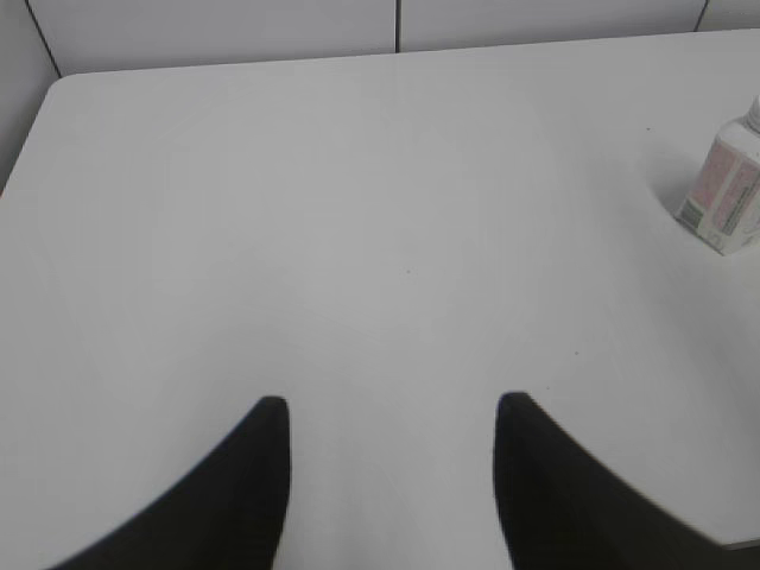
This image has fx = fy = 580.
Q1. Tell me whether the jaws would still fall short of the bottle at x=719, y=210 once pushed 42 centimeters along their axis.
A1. no

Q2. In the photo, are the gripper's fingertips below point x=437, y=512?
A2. No.

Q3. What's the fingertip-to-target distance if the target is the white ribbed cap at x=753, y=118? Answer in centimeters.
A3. The gap is 28.8 centimeters.

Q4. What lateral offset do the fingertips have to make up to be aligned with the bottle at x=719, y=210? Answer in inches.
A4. Should be 7.5 inches to the right.

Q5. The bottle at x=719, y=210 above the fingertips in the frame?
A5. Yes.

